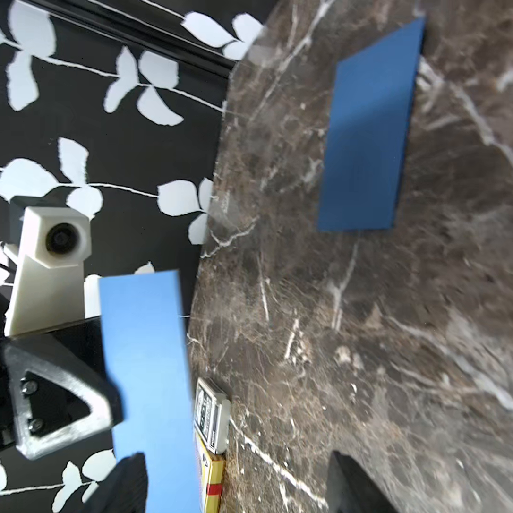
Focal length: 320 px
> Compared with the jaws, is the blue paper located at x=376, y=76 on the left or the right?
Right
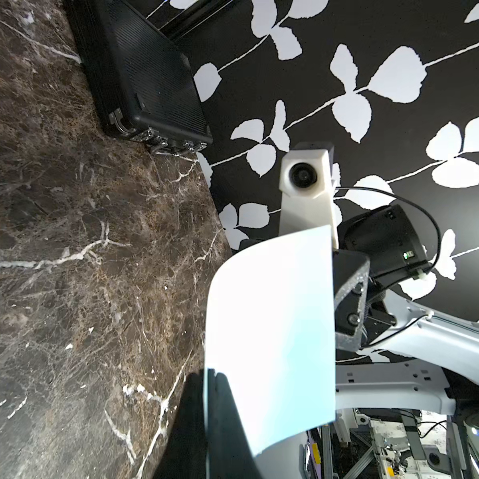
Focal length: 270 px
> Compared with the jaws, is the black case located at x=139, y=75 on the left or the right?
Left
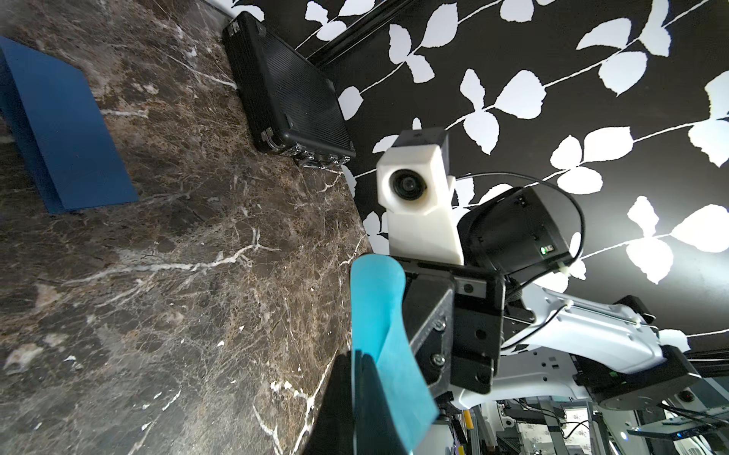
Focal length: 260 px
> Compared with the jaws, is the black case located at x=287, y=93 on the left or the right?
Left
